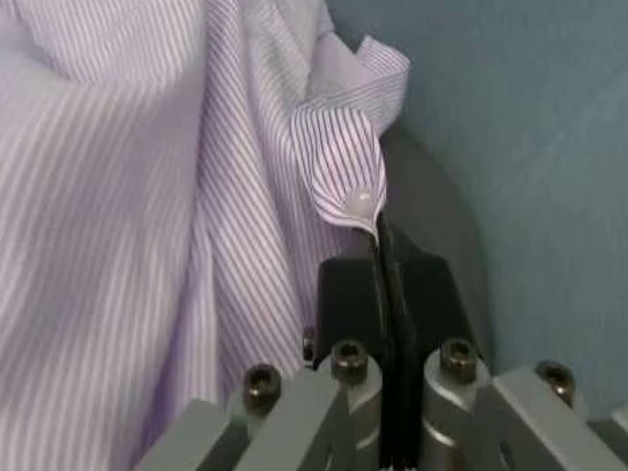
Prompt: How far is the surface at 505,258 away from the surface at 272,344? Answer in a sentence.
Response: It comes to 8 inches.

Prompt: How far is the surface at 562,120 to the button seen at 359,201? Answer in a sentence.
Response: That's roughly 7 inches.

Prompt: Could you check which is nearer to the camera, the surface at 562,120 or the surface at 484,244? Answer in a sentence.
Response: The surface at 562,120 is closer.

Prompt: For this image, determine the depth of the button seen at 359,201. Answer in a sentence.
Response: The depth is 6 inches.

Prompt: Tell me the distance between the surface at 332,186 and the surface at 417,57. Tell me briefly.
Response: Somewhere around 6 inches.

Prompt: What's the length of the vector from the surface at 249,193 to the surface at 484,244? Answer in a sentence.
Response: I'd say 8 inches.

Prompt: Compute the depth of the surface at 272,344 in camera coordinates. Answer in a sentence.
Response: It's about 6 inches away.

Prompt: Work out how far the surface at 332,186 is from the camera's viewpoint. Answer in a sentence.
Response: I'd say 6 inches.

